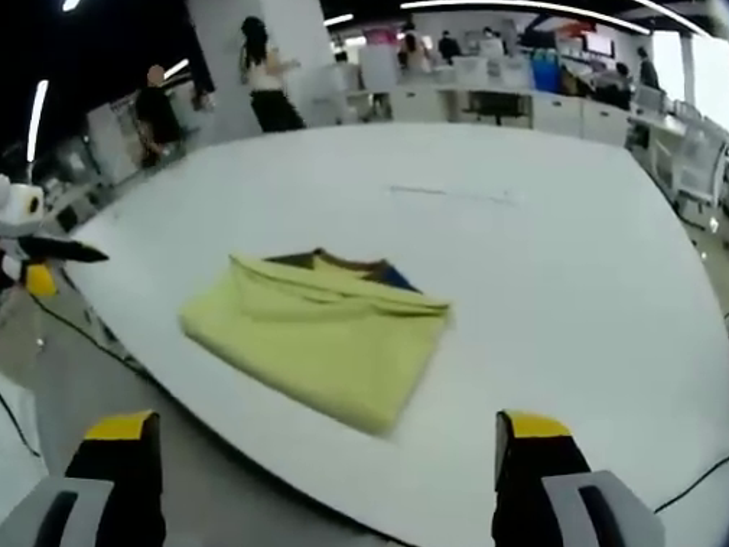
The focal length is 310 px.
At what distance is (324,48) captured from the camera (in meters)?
2.771

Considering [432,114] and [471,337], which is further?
[432,114]

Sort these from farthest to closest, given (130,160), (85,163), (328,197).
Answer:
(130,160) → (85,163) → (328,197)

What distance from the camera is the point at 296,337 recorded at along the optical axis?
36.2 cm

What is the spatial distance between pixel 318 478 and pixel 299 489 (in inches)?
0.84

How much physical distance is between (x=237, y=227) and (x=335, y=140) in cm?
62.1

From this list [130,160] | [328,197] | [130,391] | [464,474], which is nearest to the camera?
[464,474]

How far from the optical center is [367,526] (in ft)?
0.637

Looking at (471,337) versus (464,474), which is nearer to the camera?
(464,474)

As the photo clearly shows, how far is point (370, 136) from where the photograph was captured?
1.053 m

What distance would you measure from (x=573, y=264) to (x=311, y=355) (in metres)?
0.398

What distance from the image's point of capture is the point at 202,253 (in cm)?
59.3

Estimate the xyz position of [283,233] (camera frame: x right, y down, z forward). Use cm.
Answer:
(-15.9, -8.1, 59.1)

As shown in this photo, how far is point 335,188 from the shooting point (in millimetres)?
718

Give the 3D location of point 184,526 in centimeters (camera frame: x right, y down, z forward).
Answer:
(-17.1, 25.5, 18.7)

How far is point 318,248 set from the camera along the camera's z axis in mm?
504

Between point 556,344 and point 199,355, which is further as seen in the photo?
point 199,355

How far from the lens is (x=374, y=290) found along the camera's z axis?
0.401 meters

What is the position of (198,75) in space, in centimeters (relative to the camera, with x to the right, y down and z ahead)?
(-188.8, -241.8, 271.5)

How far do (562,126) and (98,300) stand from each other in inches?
106.86

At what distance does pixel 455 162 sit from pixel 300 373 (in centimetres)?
65.5

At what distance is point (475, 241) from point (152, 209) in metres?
1.137

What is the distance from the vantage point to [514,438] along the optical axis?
0.267 feet
